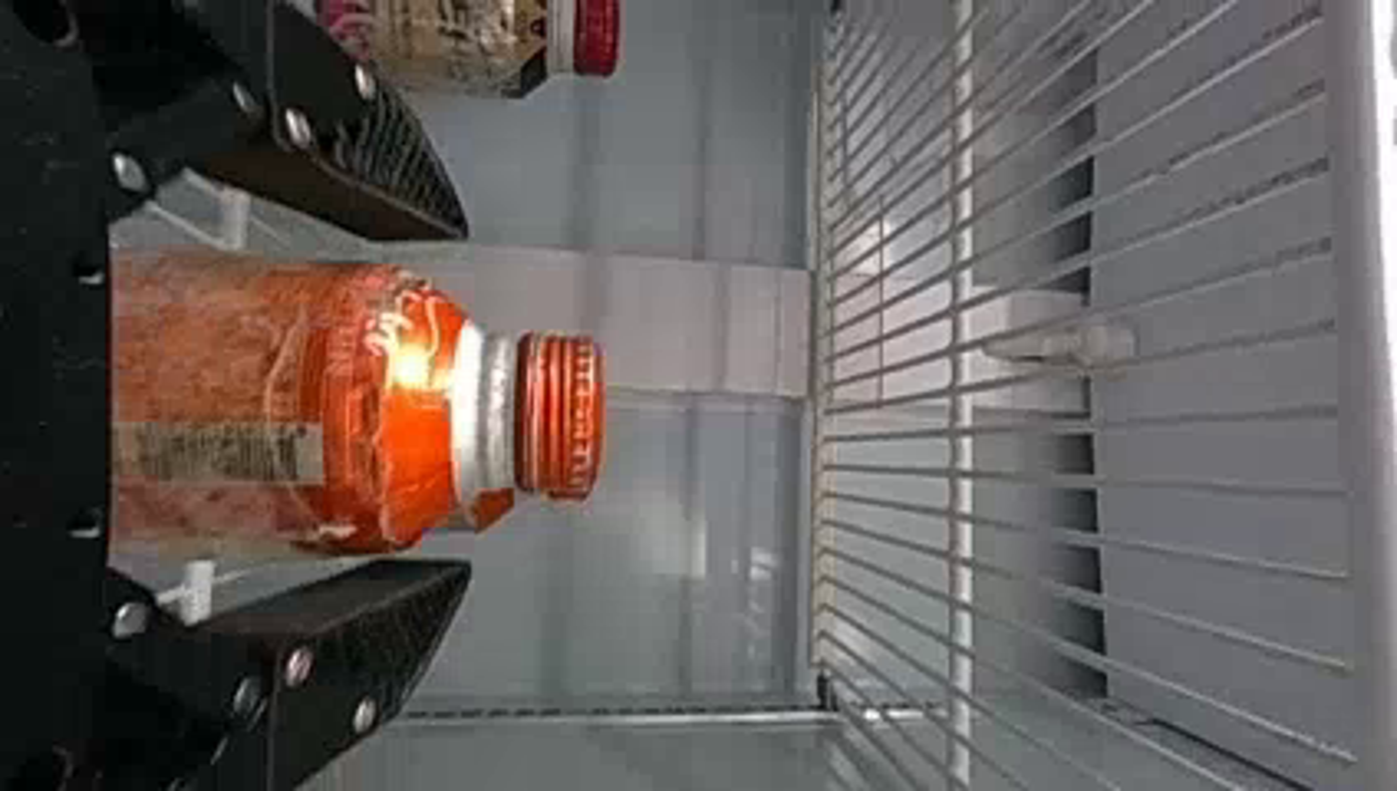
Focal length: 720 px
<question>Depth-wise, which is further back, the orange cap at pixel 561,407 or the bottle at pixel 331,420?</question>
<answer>the orange cap</answer>
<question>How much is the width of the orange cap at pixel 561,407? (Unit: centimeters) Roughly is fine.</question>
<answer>around 2cm</answer>
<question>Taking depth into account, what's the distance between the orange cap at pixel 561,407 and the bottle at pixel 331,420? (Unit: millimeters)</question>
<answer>around 46mm</answer>
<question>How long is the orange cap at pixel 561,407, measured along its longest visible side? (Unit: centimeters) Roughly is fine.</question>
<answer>around 4cm</answer>
